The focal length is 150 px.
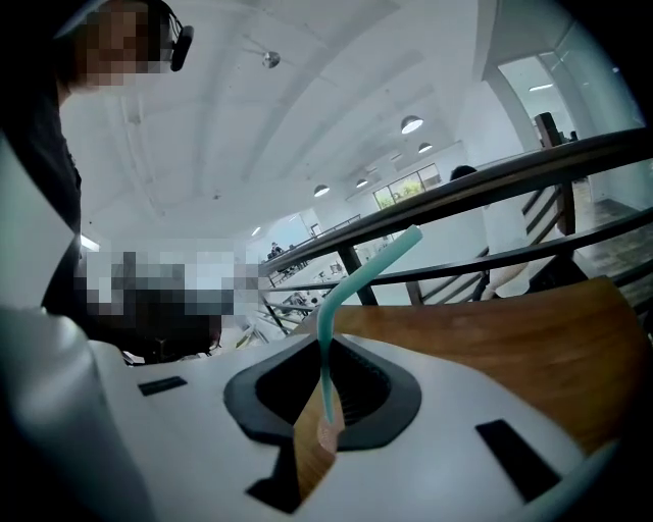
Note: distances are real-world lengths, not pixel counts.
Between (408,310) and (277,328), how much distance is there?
6.193ft

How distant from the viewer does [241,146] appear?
9.278 feet

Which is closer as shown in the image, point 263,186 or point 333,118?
point 333,118

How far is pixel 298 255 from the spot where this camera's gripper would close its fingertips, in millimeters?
713

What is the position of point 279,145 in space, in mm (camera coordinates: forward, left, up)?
(3427, 1205, 3024)

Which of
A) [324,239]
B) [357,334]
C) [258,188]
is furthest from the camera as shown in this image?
[258,188]

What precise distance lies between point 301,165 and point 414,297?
202.46 inches

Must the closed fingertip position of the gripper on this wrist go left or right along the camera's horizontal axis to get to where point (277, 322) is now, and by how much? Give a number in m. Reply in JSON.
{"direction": "left", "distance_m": 0.593}

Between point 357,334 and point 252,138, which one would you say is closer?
point 357,334

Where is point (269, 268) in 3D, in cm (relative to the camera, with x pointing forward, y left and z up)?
(112.5, 41.5, -7.1)

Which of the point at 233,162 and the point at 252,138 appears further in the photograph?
the point at 233,162

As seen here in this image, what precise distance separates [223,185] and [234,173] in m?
0.503

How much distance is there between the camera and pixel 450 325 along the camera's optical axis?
11.29 inches

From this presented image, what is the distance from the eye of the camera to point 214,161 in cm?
275.9

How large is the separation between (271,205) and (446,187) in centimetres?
558.5

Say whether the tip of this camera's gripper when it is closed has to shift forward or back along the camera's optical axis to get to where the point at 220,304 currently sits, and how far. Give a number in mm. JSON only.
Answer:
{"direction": "forward", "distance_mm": 31}

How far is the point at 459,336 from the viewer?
24.7 centimetres

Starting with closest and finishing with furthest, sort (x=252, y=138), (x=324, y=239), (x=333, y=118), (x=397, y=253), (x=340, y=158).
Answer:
(x=397, y=253), (x=324, y=239), (x=252, y=138), (x=333, y=118), (x=340, y=158)

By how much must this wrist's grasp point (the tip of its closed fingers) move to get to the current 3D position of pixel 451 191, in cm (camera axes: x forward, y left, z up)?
(18.4, -31.4, 21.8)

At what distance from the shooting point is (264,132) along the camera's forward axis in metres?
2.779

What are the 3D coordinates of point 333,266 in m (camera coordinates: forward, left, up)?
(6.458, -0.359, -0.310)

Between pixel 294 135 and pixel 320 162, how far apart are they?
1.878 meters

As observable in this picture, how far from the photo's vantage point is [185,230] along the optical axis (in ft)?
11.777

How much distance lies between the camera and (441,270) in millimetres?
410

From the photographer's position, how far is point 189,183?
278.6cm

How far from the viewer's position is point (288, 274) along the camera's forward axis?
5.761m

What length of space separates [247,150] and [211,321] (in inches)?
171.29
